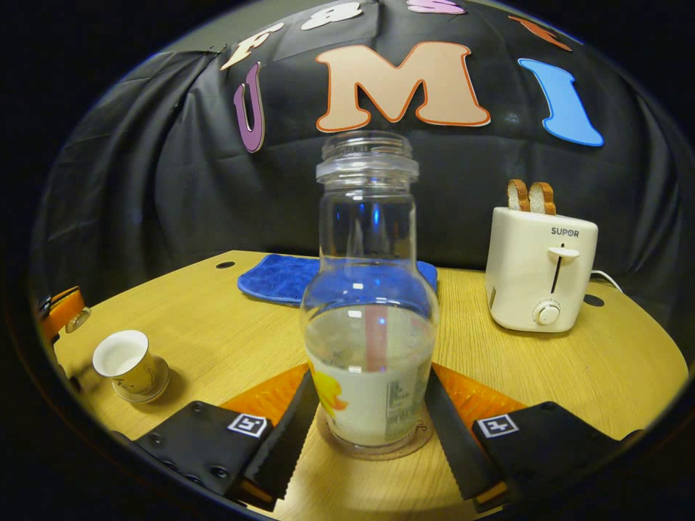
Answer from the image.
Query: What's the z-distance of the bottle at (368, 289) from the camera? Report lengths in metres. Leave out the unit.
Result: 0.087
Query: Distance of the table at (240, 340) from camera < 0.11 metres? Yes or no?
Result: no
